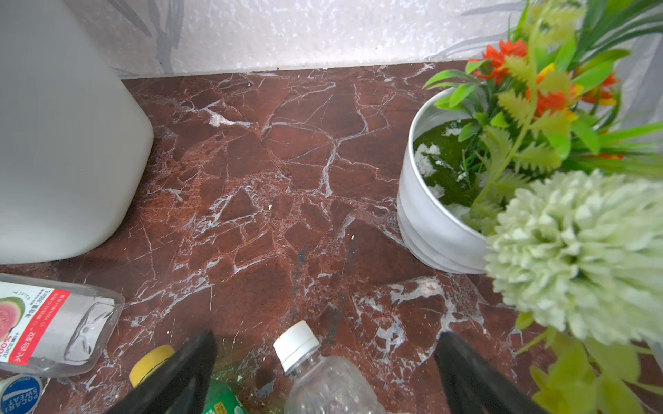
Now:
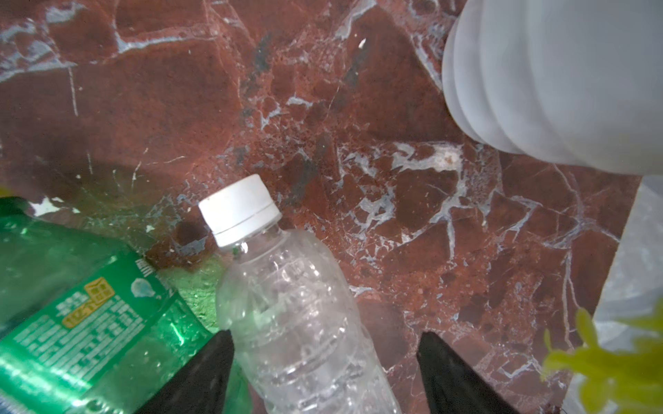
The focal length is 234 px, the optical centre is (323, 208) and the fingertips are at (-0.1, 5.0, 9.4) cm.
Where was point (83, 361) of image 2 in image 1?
out of view
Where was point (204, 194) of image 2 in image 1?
[273, 344]
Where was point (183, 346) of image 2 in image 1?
out of view
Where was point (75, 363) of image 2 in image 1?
out of view
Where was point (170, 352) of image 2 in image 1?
out of view
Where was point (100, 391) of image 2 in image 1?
out of view
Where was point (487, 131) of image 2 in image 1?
[448, 263]
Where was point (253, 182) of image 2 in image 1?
[302, 324]
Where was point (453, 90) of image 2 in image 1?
[414, 245]
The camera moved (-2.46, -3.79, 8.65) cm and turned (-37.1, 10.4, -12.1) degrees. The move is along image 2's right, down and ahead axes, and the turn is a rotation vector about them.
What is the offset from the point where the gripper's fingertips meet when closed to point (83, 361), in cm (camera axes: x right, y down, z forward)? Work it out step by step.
In image 1: out of view, so can't triangulate
Depth by eye ≈ 8.6 cm
Right of the camera ≈ -8.8 cm
Down from the camera ≈ 5.2 cm
From the fingertips = (right, down, depth) - fingertips = (-8.8, 5.2, 8.6) - (-0.1, 5.0, 9.4) = (-8.7, 0.2, -0.8) cm
If I closed now, would that point be between the fingertips? no
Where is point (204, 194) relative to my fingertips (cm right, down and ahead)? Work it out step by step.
In image 1: (273, 344)
Lens distortion: small, but non-square pixels can throw off triangulation
Depth by eye ≈ 13.7 cm
Right of the camera = (x - centre x) × depth / focal length = (204 - 323) × 13.7 / 234 = -7.0 cm
Down from the camera = (y - centre y) × depth / focal length = (194 - 208) × 13.7 / 234 = -0.8 cm
From the fingertips = (right, down, depth) - fingertips = (-7.0, -0.8, 13.7) - (-0.1, 5.0, 9.4) = (-6.9, -5.8, 4.3) cm
If I closed now, would that point be between the fingertips? no
